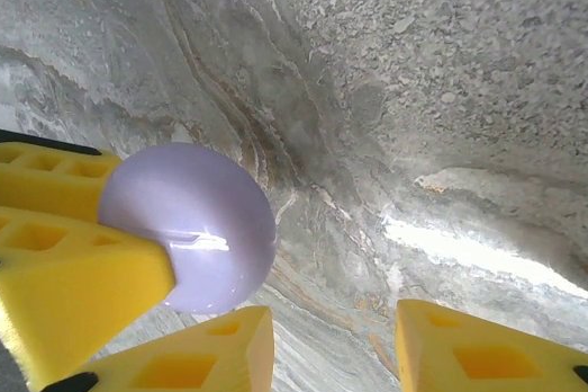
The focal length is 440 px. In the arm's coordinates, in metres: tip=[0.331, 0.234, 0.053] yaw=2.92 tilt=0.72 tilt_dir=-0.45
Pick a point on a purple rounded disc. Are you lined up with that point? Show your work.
Purple rounded disc: at (181, 195)
Going straight down, the gripper lands at: (421, 252)
Offset right in the image ≈ -0.043 m
Offset up in the image ≈ 0.020 m
Image right, in the arm's axes = (cos(yaw), sin(yaw)) = (cos(2.92), sin(2.92)) = (-0.976, 0.220)
Image up, in the arm's axes = (-sin(yaw), cos(yaw)) = (-0.220, -0.976)
Move = offset right × image right + offset up × image up = -0.043 × (-0.976, 0.220) + 0.020 × (-0.220, -0.976) = (0.038, -0.029) m
Target = tip + move = (0.331, 0.234) + (0.038, -0.029) = (0.369, 0.205) m
Distance to move = √(0.038² + (-0.029)²) = 0.048 m
Lined up (within 0.02 m)? 0.048 ≥ 0.02, so no
